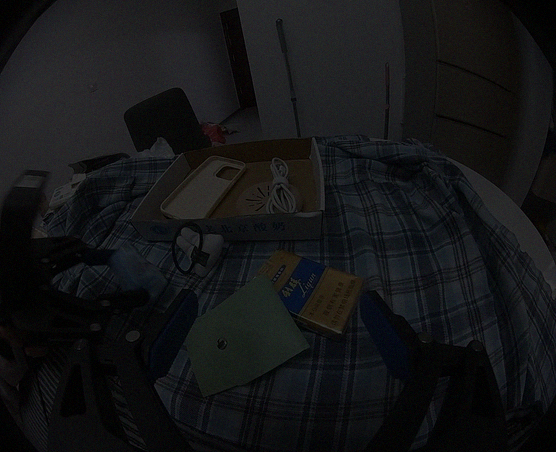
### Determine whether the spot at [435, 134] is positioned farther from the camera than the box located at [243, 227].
Yes

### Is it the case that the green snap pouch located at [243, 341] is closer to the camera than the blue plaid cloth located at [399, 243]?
Yes

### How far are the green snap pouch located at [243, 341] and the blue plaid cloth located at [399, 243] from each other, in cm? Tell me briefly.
My estimate is 18.1 centimetres.

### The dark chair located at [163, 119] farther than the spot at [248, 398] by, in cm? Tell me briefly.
By about 72.6 centimetres.

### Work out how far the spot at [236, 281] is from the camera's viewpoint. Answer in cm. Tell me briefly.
That's 20.2 centimetres.

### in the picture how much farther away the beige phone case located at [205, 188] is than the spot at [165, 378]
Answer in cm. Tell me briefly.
The gap is 16.8 centimetres.

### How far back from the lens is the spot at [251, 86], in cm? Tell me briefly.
Around 328.8 centimetres.

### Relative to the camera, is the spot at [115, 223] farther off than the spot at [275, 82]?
No

